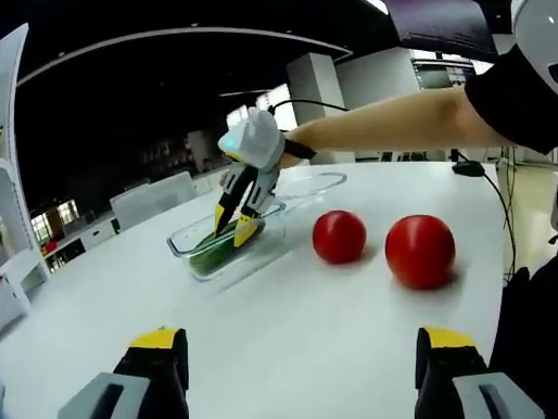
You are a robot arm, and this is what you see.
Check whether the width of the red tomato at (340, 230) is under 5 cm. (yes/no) no
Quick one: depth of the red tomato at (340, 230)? around 26.5 cm
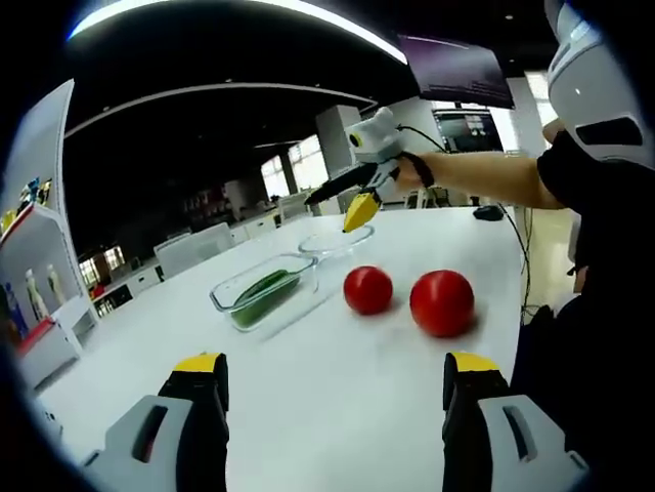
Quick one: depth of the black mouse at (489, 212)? around 49.0 cm
